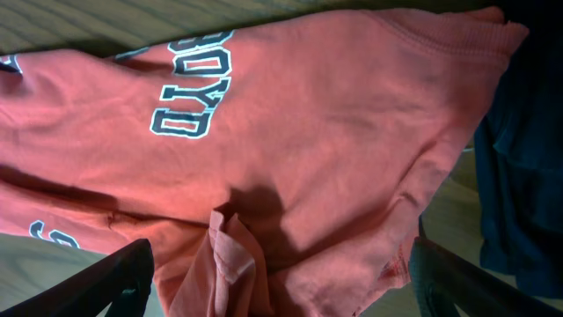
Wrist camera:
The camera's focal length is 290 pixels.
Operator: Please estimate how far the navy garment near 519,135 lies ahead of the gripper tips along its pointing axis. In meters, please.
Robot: Around 0.065 meters
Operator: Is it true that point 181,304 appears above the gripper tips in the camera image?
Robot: No
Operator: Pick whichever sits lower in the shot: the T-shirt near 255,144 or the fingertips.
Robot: The fingertips
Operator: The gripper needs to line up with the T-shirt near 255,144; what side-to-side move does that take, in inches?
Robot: 0.7 inches left
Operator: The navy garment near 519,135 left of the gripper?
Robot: No
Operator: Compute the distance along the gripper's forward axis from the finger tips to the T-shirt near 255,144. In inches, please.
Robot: Around 4.5 inches
